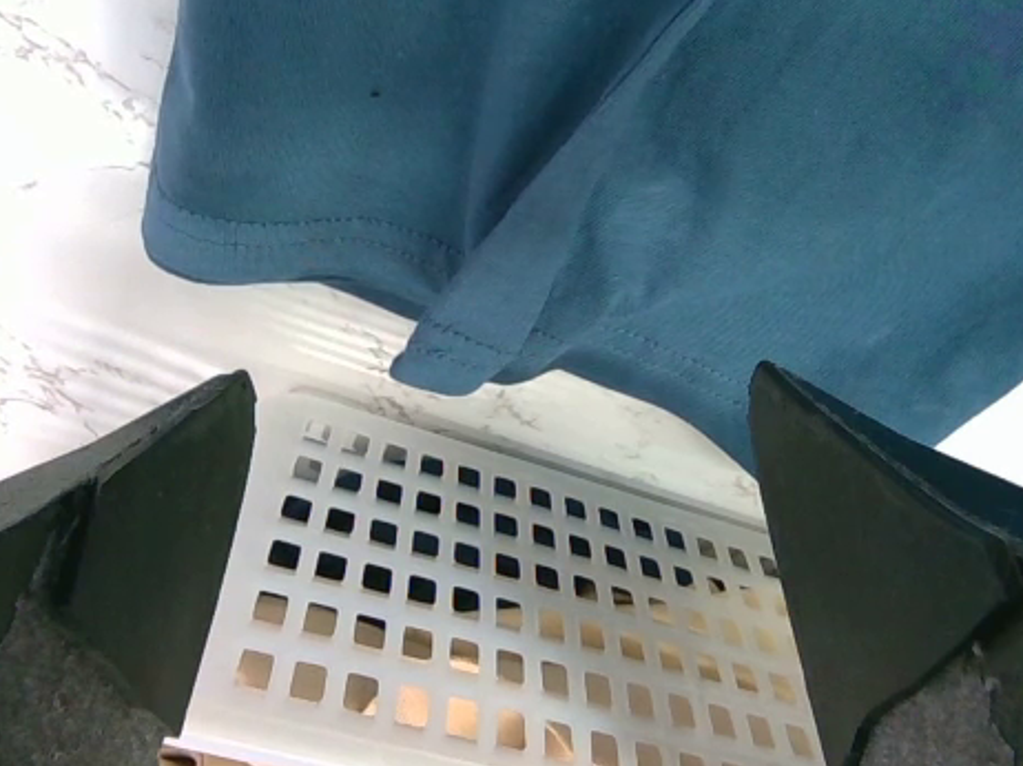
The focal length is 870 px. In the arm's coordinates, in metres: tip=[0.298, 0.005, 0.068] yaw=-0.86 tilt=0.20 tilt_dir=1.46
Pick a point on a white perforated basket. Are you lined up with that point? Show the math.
White perforated basket: pixel (457, 623)
Going straight down, the gripper lands at: (523, 248)
Offset right in the picture ≈ -0.008 m
Offset up in the picture ≈ -0.069 m
Picture right, in the arm's axes = (cos(yaw), sin(yaw)) = (cos(-0.86), sin(-0.86)) = (0.652, -0.758)
Picture up, in the arm's axes = (-sin(yaw), cos(yaw)) = (0.758, 0.652)
Move = offset right · picture right + offset up · picture up = -0.008 · (0.652, -0.758) + (-0.069) · (0.758, 0.652) = (-0.058, -0.039) m
New position = tip + move = (0.298, 0.005) + (-0.058, -0.039) = (0.240, -0.034) m
Length of the move = √((-0.058)² + (-0.039)²) = 0.070 m
Lined up (within 0.02 m)? 0.070 ≥ 0.02, so no
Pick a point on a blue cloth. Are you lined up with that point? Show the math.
Blue cloth: pixel (654, 65)
Going straight down, the gripper lands at: (523, 248)
Offset right in the picture ≈ 0.023 m
Offset up in the picture ≈ 0.039 m
Picture right, in the arm's axes = (cos(yaw), sin(yaw)) = (cos(-0.86), sin(-0.86)) = (0.652, -0.758)
Picture up, in the arm's axes = (-sin(yaw), cos(yaw)) = (0.758, 0.652)
Move = offset right · picture right + offset up · picture up = 0.023 · (0.652, -0.758) + 0.039 · (0.758, 0.652) = (0.045, 0.008) m
New position = tip + move = (0.298, 0.005) + (0.045, 0.008) = (0.343, 0.013) m
Length of the move = √(0.045² + 0.008²) = 0.046 m
Lined up (within 0.02 m)? 0.046 ≥ 0.02, so no
